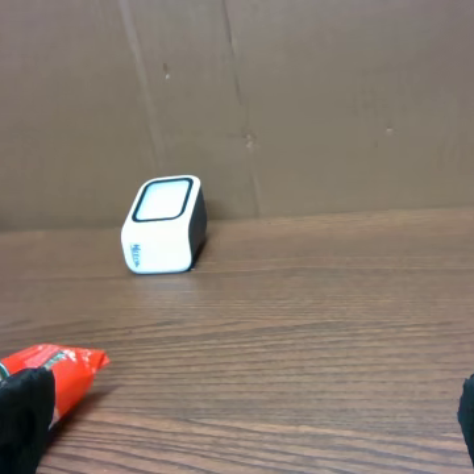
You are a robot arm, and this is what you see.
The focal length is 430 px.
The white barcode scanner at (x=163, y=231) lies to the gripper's left.
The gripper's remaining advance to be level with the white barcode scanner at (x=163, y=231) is 39.8cm.
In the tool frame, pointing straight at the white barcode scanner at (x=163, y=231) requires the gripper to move down.
